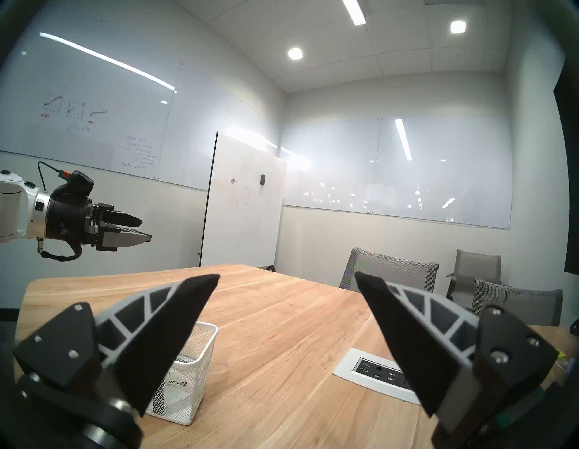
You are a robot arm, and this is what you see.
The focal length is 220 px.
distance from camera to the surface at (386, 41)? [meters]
2.037
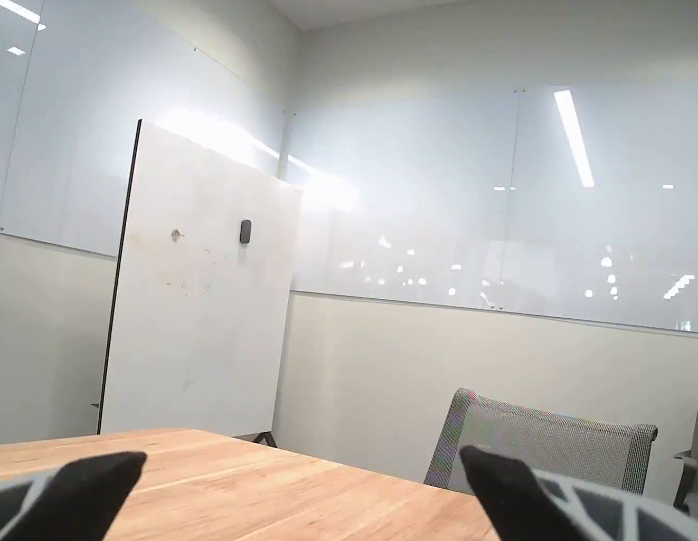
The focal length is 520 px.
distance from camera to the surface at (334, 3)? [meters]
3.224
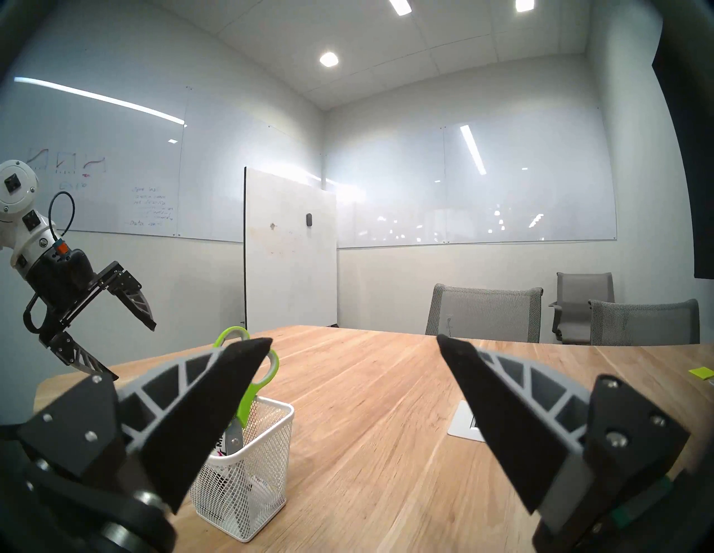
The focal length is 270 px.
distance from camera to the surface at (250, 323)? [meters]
2.118
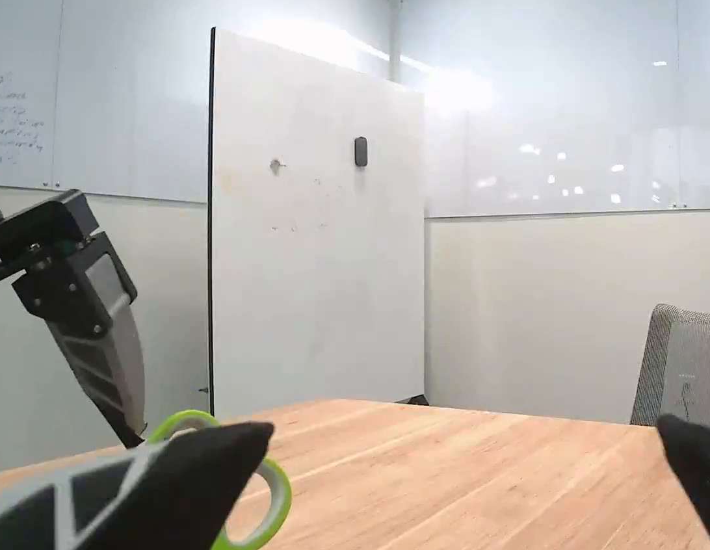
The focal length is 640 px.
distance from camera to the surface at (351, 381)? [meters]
2.756
